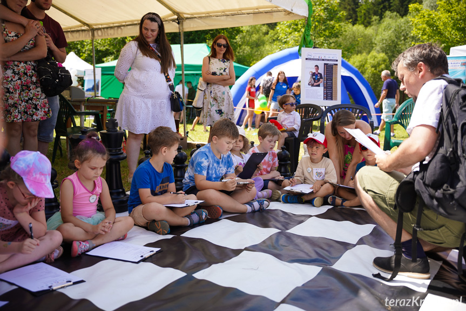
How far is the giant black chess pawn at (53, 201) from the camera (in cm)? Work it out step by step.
Edge pixels: (51, 167), (51, 215)
Actual size ~ 35.2 cm
Apparent size = 215 - 167 = 48 px
Focal length ~ 380 px
Distance from the camera = focal length * actual size / apparent size = 380 * 35.2 / 48 = 278.7 cm
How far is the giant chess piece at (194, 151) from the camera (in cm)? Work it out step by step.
Edge pixels: (200, 144), (189, 155)
Actual size ~ 15.2 cm
Apparent size = sqrt((200 - 189)**2 + (155 - 144)**2) = 16 px
Distance from the camera = focal length * actual size / apparent size = 380 * 15.2 / 16 = 361.0 cm
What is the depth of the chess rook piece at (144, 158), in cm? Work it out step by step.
Edge pixels: (137, 163), (150, 155)
Actual size ~ 14.4 cm
Apparent size = sqrt((150 - 137)**2 + (163 - 155)**2) = 15 px
Distance from the camera = focal length * actual size / apparent size = 380 * 14.4 / 15 = 364.8 cm
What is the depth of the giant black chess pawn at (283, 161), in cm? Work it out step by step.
Edge pixels: (283, 145), (284, 177)
Actual size ~ 34.3 cm
Apparent size = sqrt((284 - 283)**2 + (177 - 145)**2) = 32 px
Distance from the camera = focal length * actual size / apparent size = 380 * 34.3 / 32 = 407.3 cm
